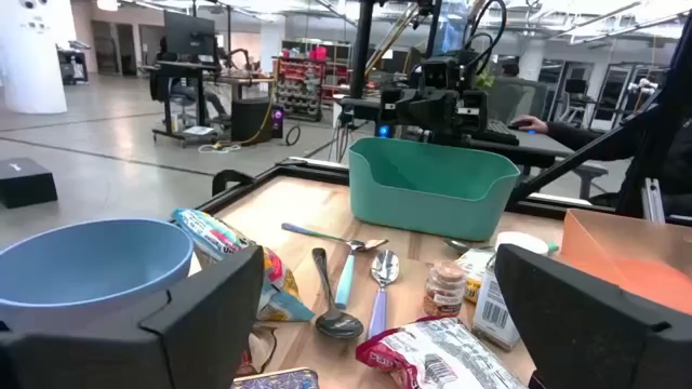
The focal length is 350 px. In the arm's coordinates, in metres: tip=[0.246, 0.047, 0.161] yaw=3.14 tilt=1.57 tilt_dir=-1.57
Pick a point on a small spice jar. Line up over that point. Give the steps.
Small spice jar: at (446, 284)
Going straight down, the gripper lands: below the image
Offset right in the image: about 0.101 m
Offset up in the image: about 0.212 m
Image right, in the arm's axes = (cos(yaw), sin(yaw)) = (cos(3.14), sin(3.14)) = (-1.000, 0.002)
Image up, in the arm's axes = (-sin(yaw), cos(yaw)) = (-0.002, -1.000)
Move = offset right * image right + offset up * image up = 0.101 * (-1.000, 0.002) + 0.212 * (-0.002, -1.000) = (-0.101, -0.212) m
New position = tip + move = (0.246, 0.047) + (-0.101, -0.212) = (0.145, -0.165) m
Distance to move = sqrt((-0.101)^2 + (-0.212)^2) = 0.235 m
Lined up before moving (within 0.02 m)? 0.235 >= 0.02, so no
